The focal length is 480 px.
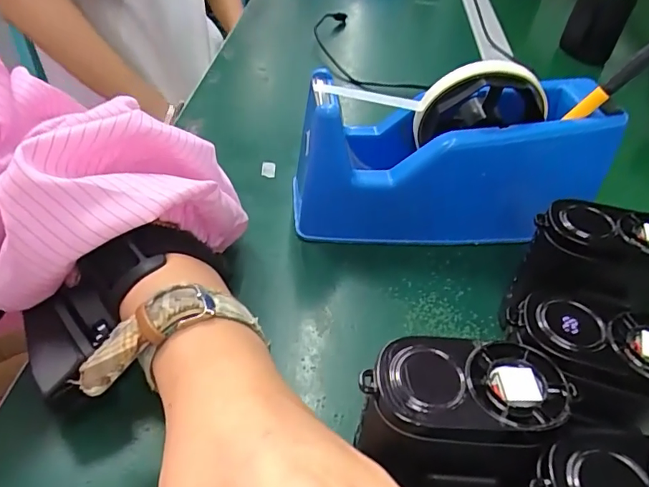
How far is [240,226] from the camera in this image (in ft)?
0.946

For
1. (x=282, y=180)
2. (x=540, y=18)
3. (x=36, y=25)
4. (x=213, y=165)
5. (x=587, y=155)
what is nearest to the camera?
(x=213, y=165)

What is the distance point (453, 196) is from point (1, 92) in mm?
259

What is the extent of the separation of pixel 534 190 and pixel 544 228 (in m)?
0.090

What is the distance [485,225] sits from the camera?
13.11 inches

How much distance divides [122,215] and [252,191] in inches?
6.40

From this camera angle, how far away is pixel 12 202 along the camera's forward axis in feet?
0.658

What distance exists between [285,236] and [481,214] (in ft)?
0.442

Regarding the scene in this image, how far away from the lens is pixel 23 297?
224mm

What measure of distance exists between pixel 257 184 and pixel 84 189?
17.9 centimetres

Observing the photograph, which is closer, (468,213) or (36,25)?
(468,213)

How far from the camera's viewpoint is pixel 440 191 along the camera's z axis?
0.313 meters

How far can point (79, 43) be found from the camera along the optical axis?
20.95 inches

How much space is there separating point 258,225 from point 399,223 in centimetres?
9.8

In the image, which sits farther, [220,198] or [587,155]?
[587,155]

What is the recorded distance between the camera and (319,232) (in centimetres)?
32.8

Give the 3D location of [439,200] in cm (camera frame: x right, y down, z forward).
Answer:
(7.6, -2.8, 31.8)

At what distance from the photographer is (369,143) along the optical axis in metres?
0.353

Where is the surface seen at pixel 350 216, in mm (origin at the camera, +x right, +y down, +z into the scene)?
(17, -18, 321)

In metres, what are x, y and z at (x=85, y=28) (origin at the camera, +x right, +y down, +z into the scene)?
(-0.263, -0.237, 0.533)

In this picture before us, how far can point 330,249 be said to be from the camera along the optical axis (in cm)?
32.9

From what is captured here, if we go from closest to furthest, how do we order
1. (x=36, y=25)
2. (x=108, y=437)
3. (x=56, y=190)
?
(x=56, y=190) → (x=108, y=437) → (x=36, y=25)
